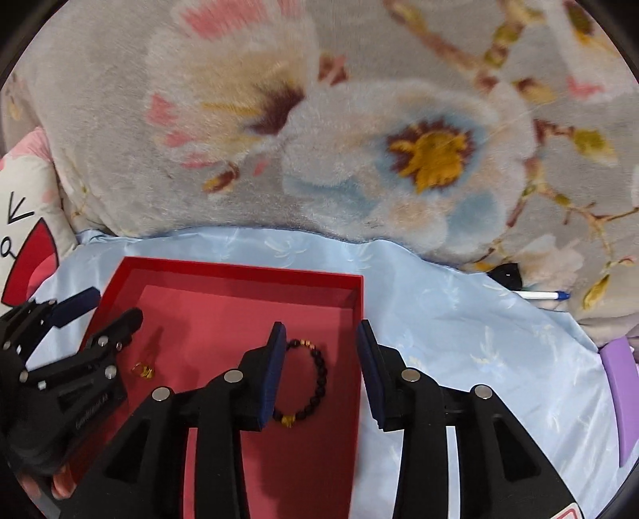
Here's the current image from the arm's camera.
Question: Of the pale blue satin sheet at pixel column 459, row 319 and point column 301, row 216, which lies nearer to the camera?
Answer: That's the pale blue satin sheet at pixel column 459, row 319.

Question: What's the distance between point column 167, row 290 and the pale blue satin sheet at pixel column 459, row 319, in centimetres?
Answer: Just about 30.0 centimetres.

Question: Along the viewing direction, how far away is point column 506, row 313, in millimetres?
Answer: Maybe 206 millimetres.

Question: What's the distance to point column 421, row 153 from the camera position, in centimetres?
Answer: That's 16.2 centimetres.

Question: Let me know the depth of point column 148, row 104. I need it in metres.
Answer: I'd say 0.149 metres.

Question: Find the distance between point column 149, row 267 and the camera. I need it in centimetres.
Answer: I'd say 20.6 centimetres.

